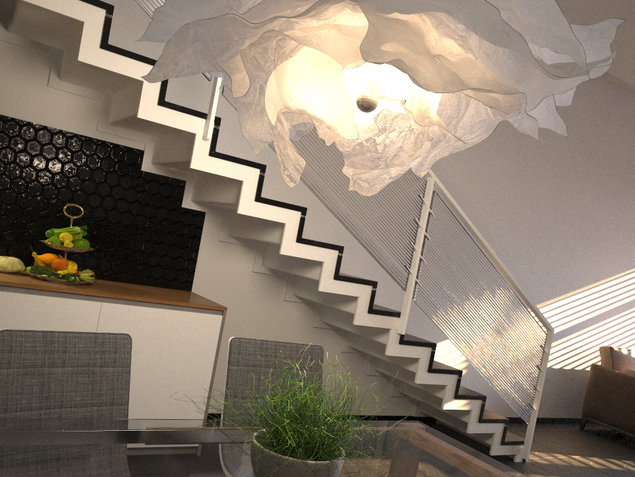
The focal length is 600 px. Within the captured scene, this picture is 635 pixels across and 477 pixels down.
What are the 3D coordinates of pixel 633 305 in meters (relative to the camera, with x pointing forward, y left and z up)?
(6.76, -3.58, -0.76)

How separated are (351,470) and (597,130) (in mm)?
5493

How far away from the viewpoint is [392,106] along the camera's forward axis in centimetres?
155

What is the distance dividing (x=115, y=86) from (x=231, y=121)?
0.90 metres

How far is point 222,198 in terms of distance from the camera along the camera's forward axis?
3481mm

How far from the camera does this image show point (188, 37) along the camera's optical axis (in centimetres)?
140

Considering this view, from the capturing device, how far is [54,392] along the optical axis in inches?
70.6

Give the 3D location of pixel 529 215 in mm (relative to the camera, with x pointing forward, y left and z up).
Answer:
(5696, -2006, 216)

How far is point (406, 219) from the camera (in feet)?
12.1

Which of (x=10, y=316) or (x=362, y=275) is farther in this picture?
(x=362, y=275)

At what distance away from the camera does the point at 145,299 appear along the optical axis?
10.5 feet

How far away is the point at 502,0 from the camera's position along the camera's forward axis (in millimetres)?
1164

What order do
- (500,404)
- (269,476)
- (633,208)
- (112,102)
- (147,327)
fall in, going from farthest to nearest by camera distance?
(633,208)
(500,404)
(112,102)
(147,327)
(269,476)

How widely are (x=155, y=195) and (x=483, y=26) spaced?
3033 mm

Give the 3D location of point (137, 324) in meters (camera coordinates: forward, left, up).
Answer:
(3.20, 0.96, -0.46)

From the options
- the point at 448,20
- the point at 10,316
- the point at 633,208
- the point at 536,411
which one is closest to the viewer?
the point at 448,20

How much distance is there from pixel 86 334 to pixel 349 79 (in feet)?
3.71

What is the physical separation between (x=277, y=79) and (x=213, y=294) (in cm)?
277

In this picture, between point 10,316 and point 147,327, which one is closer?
point 10,316

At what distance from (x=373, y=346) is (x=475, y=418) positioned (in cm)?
88

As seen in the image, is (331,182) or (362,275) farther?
(362,275)

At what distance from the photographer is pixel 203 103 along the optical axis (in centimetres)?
394

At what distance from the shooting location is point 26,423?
5.14ft
